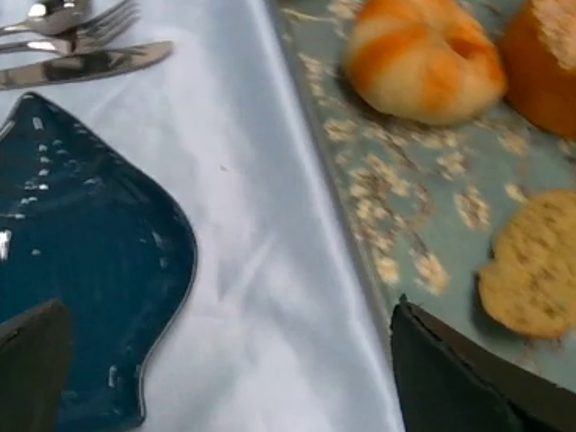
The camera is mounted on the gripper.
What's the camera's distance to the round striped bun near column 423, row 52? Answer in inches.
approx. 15.6 inches
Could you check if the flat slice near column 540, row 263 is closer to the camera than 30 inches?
yes
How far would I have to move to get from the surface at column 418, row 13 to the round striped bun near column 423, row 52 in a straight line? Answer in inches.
approx. 1.3 inches
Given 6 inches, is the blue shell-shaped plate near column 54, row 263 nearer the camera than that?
no
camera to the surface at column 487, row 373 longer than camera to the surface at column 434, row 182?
no
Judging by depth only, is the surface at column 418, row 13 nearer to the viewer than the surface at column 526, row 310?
no
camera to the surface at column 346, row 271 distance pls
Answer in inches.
approx. 15.4 inches
